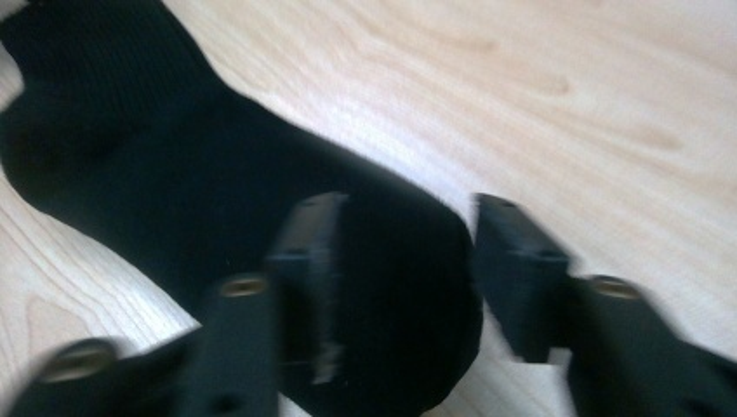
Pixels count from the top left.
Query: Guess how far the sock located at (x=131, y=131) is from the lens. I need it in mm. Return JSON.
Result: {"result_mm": 168}
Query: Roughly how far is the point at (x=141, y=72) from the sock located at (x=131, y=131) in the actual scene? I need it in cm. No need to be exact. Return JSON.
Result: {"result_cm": 4}
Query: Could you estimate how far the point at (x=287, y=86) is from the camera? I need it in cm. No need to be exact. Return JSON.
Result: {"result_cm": 19}
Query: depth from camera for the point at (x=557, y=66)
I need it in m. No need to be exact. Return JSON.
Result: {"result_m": 0.18}
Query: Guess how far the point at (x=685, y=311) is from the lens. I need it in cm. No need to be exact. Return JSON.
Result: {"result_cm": 13}
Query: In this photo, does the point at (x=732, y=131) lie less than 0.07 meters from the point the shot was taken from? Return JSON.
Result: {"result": false}
